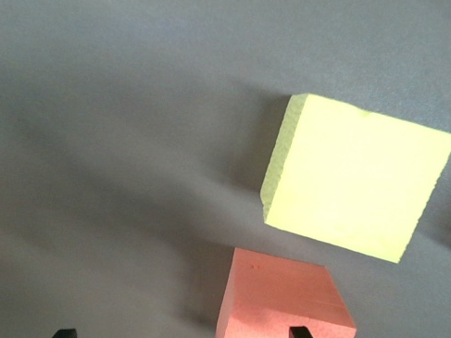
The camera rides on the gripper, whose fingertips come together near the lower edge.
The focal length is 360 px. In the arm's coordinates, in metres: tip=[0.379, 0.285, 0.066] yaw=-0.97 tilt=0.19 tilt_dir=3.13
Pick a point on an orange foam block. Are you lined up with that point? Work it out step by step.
Orange foam block: pixel (274, 294)
Going straight down, the gripper lands at: (201, 265)
Gap right in the image: about 0.043 m
Gap up in the image: about 0.006 m (measured parallel to the ground, though from here the point appears below the landing spot)
Image right, in the arm's axes = (cos(yaw), sin(yaw)) = (cos(-0.97), sin(-0.97)) = (0.565, -0.825)
Image up, in the arm's axes = (-sin(yaw), cos(yaw)) = (0.825, 0.565)
Move = gap right * image right + gap up * image up = 0.043 * (0.565, -0.825) + 0.006 * (0.825, 0.565) = (0.029, -0.032) m
Goal = tip + move = (0.379, 0.285) + (0.029, -0.032) = (0.408, 0.253) m
Length of the move = sqrt(0.029^2 + (-0.032)^2) = 0.043 m
Lined up (within 0.02 m)? 0.043 >= 0.02, so no
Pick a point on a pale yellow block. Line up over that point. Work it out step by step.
Pale yellow block: pixel (352, 174)
Going straight down, the gripper lands at: (201, 265)
Gap right in the image: about 0.071 m
Gap up in the image: about 0.072 m
Image right, in the arm's axes = (cos(yaw), sin(yaw)) = (cos(-0.97), sin(-0.97)) = (0.565, -0.825)
Image up, in the arm's axes = (-sin(yaw), cos(yaw)) = (0.825, 0.565)
Move = gap right * image right + gap up * image up = 0.071 * (0.565, -0.825) + 0.072 * (0.825, 0.565) = (0.100, -0.018) m
Goal = tip + move = (0.379, 0.285) + (0.100, -0.018) = (0.479, 0.267) m
Length of the move = sqrt(0.100^2 + (-0.018)^2) = 0.102 m
Lined up to begin with (within 0.02 m)? 0.102 >= 0.02, so no
